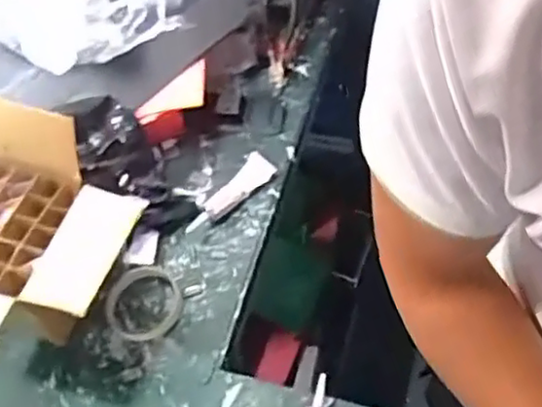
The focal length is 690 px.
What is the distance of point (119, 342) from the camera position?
79.3 cm

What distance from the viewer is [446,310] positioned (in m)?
0.453

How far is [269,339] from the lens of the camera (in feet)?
4.389

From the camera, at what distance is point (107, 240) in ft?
2.308

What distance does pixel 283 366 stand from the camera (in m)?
1.328

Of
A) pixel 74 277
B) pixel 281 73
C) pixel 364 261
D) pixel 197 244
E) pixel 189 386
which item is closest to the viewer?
pixel 74 277

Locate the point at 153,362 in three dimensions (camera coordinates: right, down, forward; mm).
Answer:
(-130, 176, 770)

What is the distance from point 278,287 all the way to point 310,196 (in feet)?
0.704

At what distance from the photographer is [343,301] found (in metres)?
1.396

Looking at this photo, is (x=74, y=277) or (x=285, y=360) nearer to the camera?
(x=74, y=277)

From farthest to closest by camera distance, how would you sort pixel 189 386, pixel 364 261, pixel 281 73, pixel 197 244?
pixel 364 261 → pixel 281 73 → pixel 197 244 → pixel 189 386

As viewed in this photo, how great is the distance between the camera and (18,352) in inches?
33.32

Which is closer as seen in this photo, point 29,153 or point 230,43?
point 29,153

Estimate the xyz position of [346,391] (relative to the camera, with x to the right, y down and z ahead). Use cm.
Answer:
(14.0, 34.7, 126.8)

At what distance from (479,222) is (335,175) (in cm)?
114.7

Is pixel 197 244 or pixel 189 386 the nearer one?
pixel 189 386

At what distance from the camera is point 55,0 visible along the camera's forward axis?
4.143 ft

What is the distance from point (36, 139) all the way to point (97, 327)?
8.97 inches

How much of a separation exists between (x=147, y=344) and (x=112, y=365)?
4.6 cm

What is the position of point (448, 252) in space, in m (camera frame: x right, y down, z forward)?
(0.118, 0.033, 0.455)

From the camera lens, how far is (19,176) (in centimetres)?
75.4

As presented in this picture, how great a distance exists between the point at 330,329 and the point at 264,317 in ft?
0.446

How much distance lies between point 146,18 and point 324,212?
2.311 feet
